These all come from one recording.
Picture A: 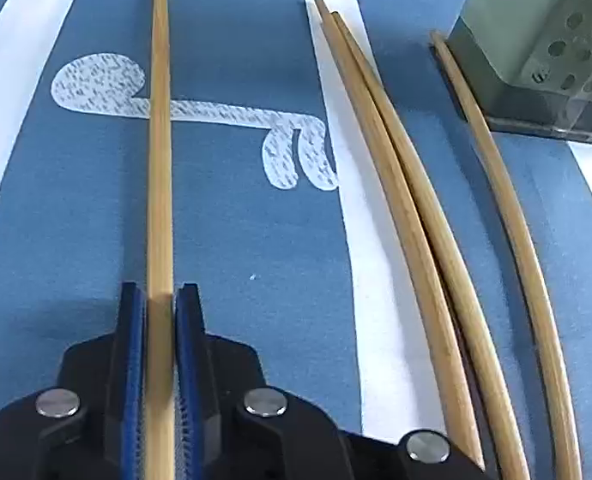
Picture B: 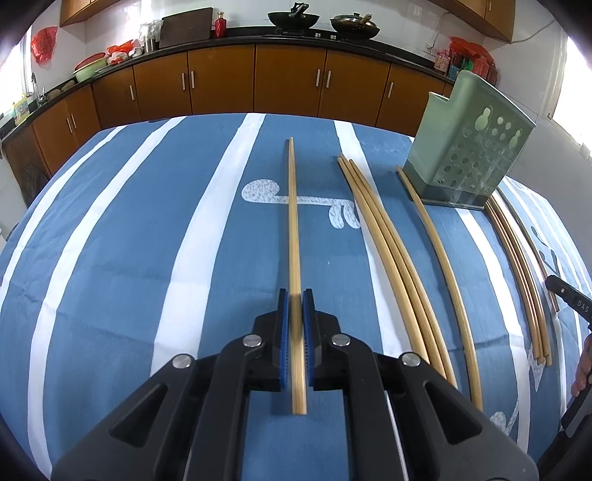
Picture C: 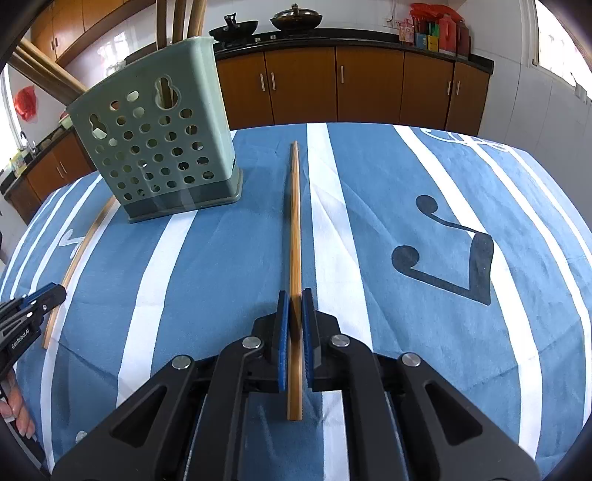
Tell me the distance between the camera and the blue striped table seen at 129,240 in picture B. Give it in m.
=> About 0.142m.
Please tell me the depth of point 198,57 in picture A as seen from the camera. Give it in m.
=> That's 0.186m.
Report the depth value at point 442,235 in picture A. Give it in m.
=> Point 442,235 in picture A sits about 0.166m away.
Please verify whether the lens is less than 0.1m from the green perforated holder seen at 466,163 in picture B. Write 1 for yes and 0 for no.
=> 0
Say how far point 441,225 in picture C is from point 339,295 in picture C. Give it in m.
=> It comes to 0.109m.
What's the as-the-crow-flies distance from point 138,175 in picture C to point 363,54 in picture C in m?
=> It comes to 1.301m.
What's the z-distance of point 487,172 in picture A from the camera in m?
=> Approximately 0.193m.
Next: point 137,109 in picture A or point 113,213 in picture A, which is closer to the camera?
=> Pretty sure it's point 113,213 in picture A.
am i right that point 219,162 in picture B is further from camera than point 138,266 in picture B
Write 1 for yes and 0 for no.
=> 1
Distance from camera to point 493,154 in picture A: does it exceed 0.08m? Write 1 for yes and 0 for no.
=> 1
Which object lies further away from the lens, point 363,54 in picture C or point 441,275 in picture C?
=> It would be point 363,54 in picture C.
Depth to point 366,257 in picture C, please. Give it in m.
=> The depth is 0.146m.
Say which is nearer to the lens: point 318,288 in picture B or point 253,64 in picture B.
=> Point 318,288 in picture B, by the look of it.
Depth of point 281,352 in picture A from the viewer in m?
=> It's 0.134m away.
